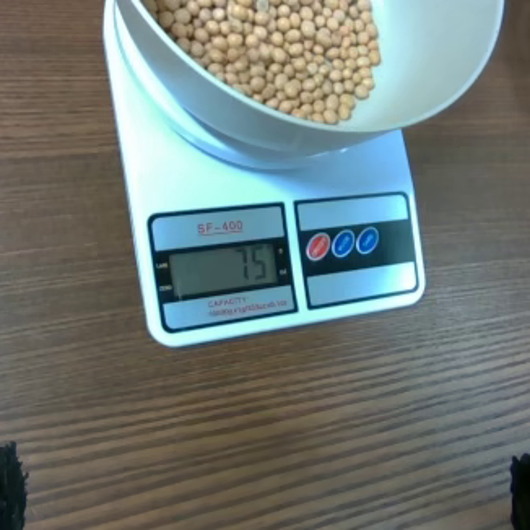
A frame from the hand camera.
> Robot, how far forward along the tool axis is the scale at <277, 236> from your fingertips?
17.9 centimeters
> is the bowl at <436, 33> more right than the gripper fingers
yep
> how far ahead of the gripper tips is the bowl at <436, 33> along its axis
20.7 centimeters
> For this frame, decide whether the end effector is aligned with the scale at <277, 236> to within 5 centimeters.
yep
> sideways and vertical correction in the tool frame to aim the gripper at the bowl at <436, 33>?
right: 7.4 centimeters and up: 7.4 centimeters
